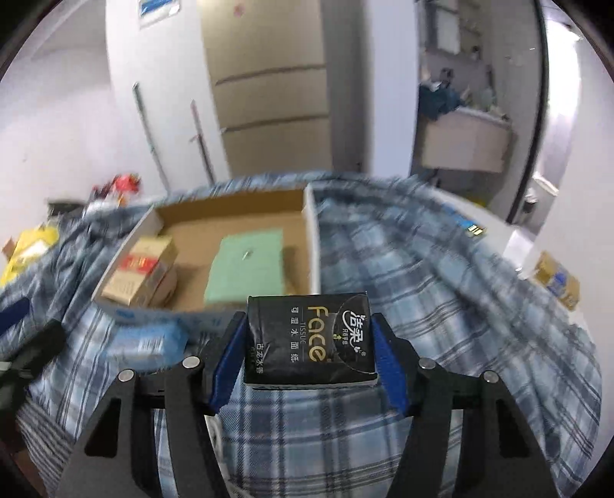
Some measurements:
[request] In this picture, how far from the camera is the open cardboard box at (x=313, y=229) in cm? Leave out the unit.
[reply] 22.8
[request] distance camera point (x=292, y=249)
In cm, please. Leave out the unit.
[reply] 27.0
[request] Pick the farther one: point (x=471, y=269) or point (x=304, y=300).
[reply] point (x=471, y=269)
